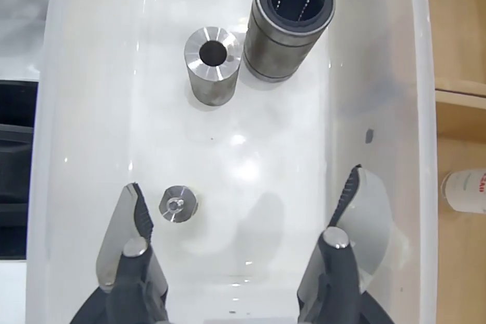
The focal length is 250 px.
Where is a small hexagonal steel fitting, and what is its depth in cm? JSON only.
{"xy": [178, 206], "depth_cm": 16.3}
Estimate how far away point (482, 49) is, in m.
0.239
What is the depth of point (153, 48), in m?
0.211
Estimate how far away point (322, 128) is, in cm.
22.4
